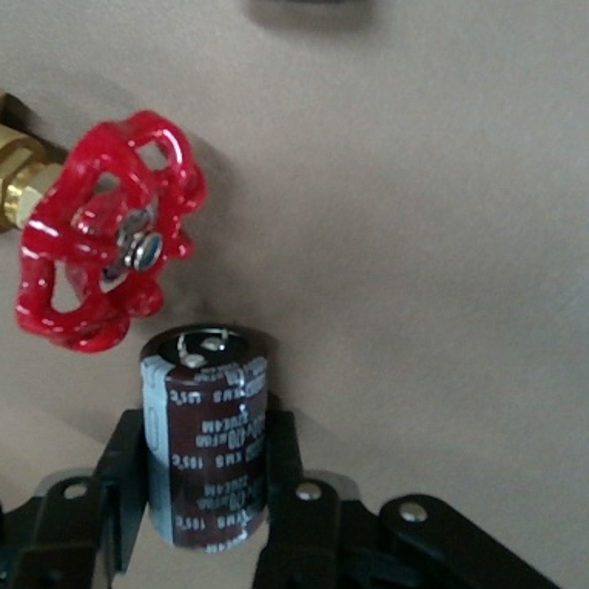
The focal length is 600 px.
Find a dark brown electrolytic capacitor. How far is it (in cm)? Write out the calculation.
Location: (205, 474)
Endpoints: (203, 324), (203, 549)
Apparent span = 549 − 324 = 225 px
True span ≈ 5.2 cm
Depth = focal length × true span / apparent span = 600 × 5.2 / 225 = 13.9 cm
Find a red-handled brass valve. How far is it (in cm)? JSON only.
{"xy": [108, 252], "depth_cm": 10.8}
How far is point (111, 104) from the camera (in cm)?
14.2
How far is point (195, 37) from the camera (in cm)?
13.7
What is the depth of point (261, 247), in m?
0.15
